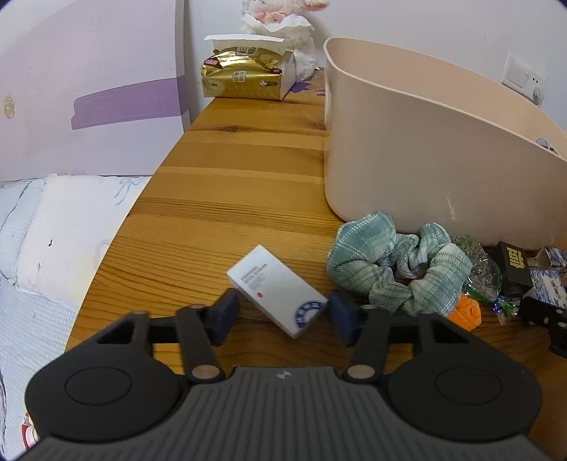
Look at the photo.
[INFO] farther of the surface at (480, 333) and the surface at (204, 50): the surface at (204, 50)
[INFO] farther of the surface at (380, 367) and the surface at (447, 183): the surface at (447, 183)
[INFO] farther of the surface at (251, 275) and the surface at (114, 175): the surface at (114, 175)
[INFO] range to the surface at (77, 213): 568 millimeters
[INFO] straight-line distance the surface at (251, 275) to the surface at (480, 333): 172 millimeters
[INFO] measured distance the surface at (380, 367) to the surface at (204, 50): 669 millimeters
